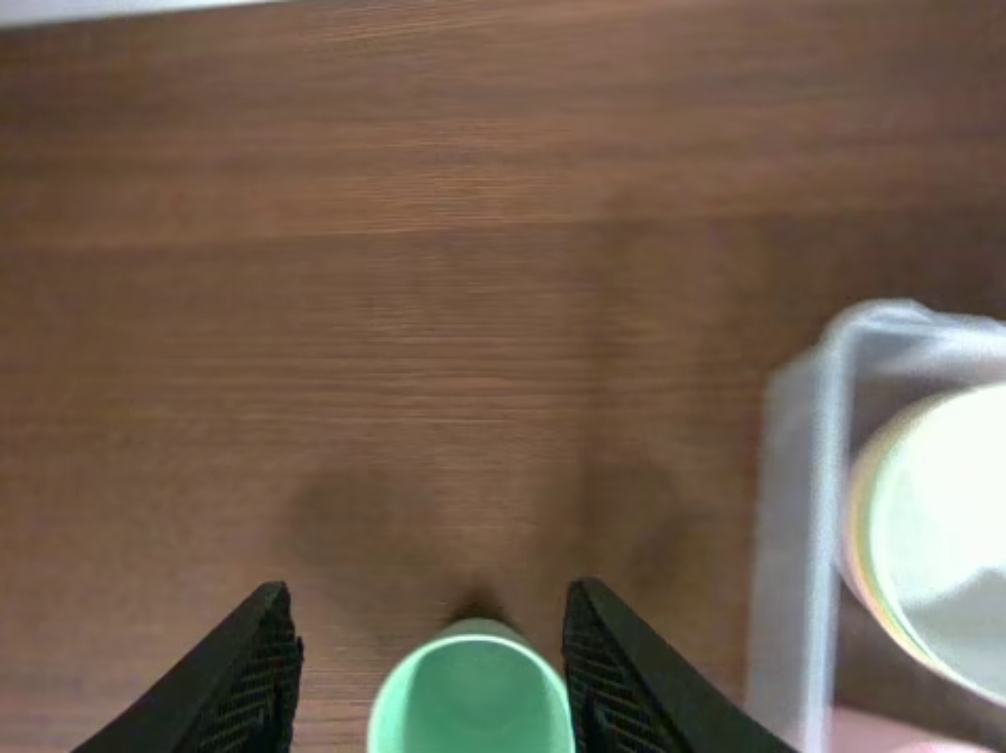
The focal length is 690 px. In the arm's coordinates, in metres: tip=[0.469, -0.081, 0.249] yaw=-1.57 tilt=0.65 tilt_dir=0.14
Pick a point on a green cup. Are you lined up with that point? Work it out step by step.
Green cup: at (474, 692)
Going straight down, the gripper lands at: (486, 535)
Offset right in the picture: about -0.006 m
Offset up in the picture: about -0.075 m
Picture right, in the arm's axes = (cos(yaw), sin(yaw)) = (cos(-1.57), sin(-1.57)) = (0.001, -1.000)
Picture up, in the arm's axes = (-sin(yaw), cos(yaw)) = (1.000, 0.001)
Move = offset right * picture right + offset up * picture up = -0.006 * (0.001, -1.000) + (-0.075) * (1.000, 0.001) = (-0.075, 0.006) m
Goal = tip + move = (0.469, -0.081) + (-0.075, 0.006) = (0.394, -0.075) m
Length of the move = sqrt((-0.075)^2 + 0.006^2) = 0.075 m
Lined up (within 0.02 m)? 0.075 >= 0.02, so no
